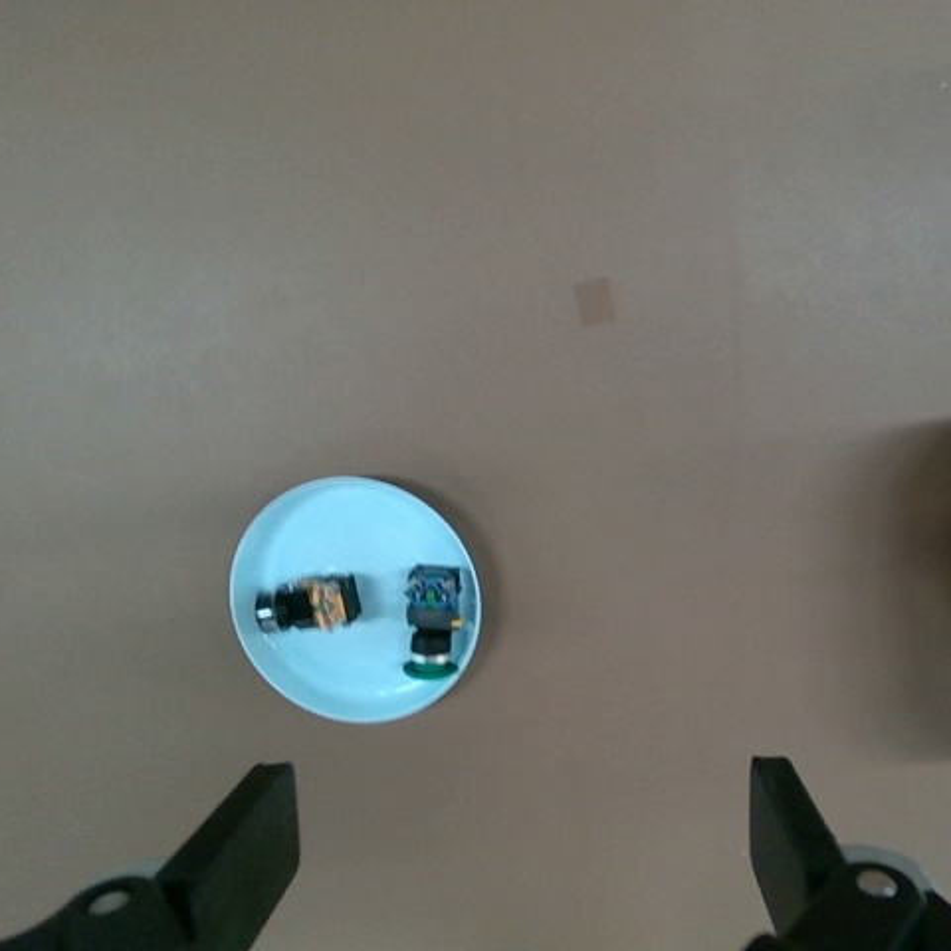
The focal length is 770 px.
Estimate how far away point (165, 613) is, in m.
0.587
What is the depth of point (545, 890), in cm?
60.6
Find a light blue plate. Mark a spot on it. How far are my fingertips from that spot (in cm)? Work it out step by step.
Where the fingertips would meet: at (528, 774), depth: about 16.4 cm
Light blue plate: at (357, 526), depth: about 56.5 cm
Ahead = object depth - fingertip depth = 56.5 - 16.4 = 40.1 cm
Right of the fingertips: about -15.1 cm
Down from the fingertips: about -3.1 cm
Distance = sqrt(ahead^2 + right^2 + down^2) = sqrt(40.1^2 + (-15.1)^2 + (-3.1)^2) = 43.0 cm
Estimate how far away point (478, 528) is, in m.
0.562
